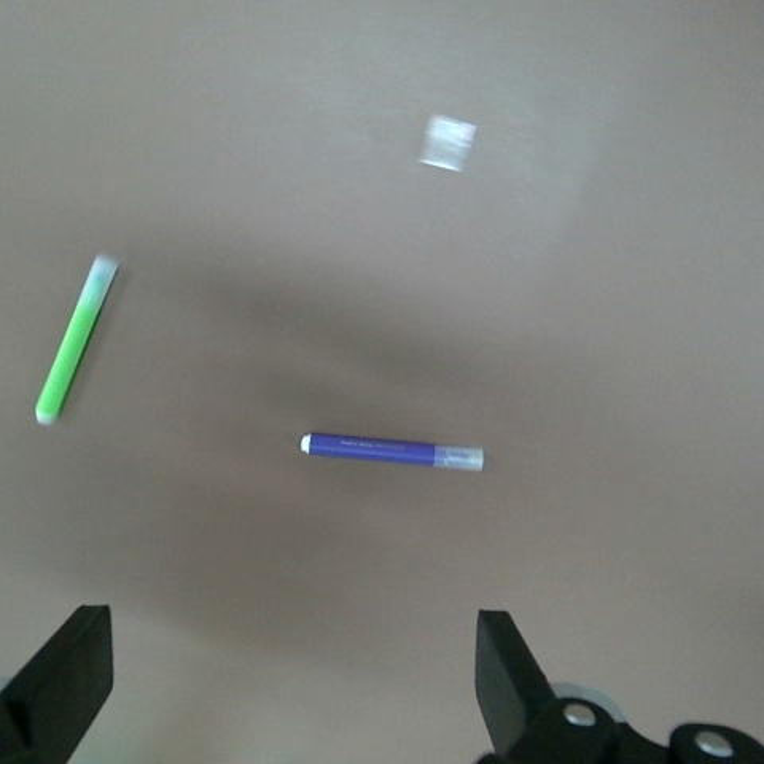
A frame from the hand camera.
Input: In standard pixel coordinates, does the green pen at [102, 271] have a smaller x-coordinate than the purple pen at [343, 446]?
(1) no
(2) yes
Output: 2
Input: For the shortest reach from an image edge to the green pen at [102, 271], should the arm enter from the right or left edge?
(1) right
(2) left
Output: 2
